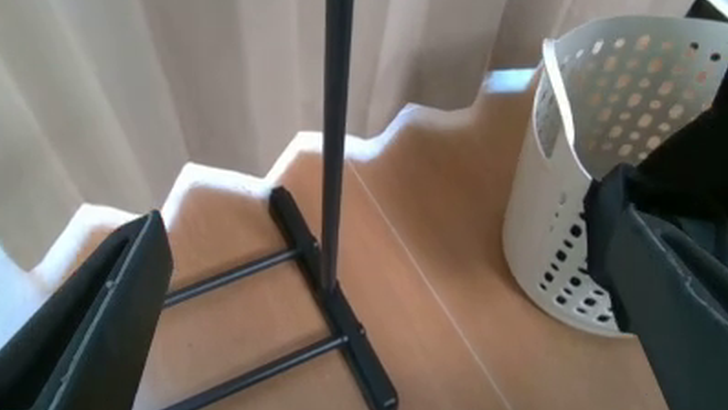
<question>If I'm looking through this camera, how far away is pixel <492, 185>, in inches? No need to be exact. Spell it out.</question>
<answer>Forty-two inches.</answer>
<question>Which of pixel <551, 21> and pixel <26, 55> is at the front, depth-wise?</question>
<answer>Pixel <26, 55>.</answer>
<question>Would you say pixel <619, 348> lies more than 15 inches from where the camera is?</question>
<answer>Yes.</answer>
